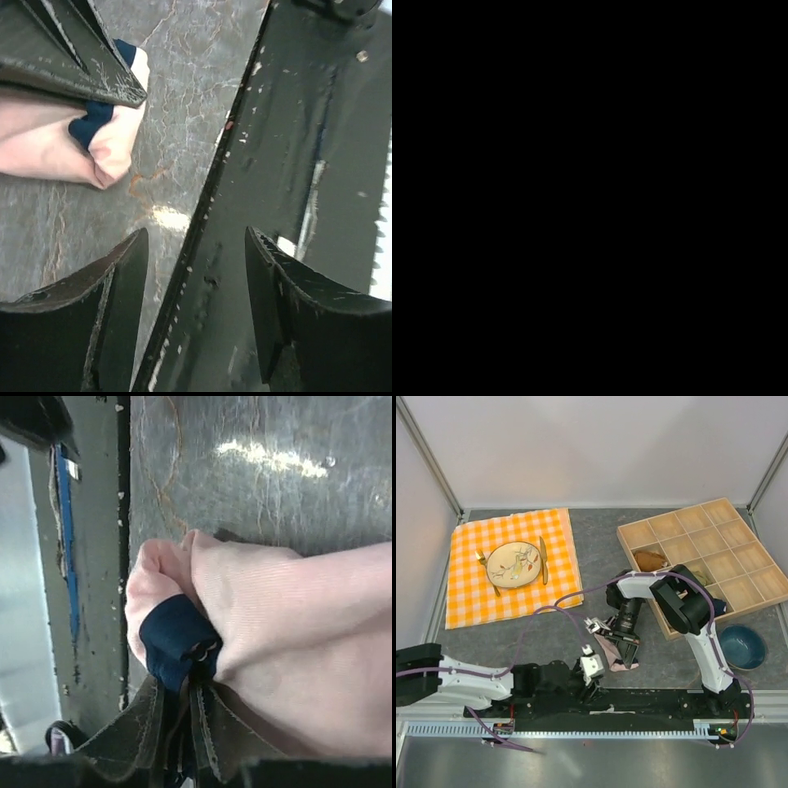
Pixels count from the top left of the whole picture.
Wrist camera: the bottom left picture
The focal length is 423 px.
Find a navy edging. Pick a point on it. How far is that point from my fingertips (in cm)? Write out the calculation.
Where the fingertips would meet: at (180, 684), depth ≈ 14.9 cm
Navy edging: at (177, 638), depth ≈ 11.4 cm
Ahead = object depth - fingertip depth = 11.4 - 14.9 = -3.5 cm
Right of the fingertips ≈ 0.0 cm
Down from the fingertips ≈ -1.7 cm
Distance = sqrt(ahead^2 + right^2 + down^2) = sqrt((-3.5)^2 + 0.0^2 + (-1.7)^2) = 3.9 cm
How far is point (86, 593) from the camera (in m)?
0.236
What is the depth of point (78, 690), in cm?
29.5
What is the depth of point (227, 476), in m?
0.116
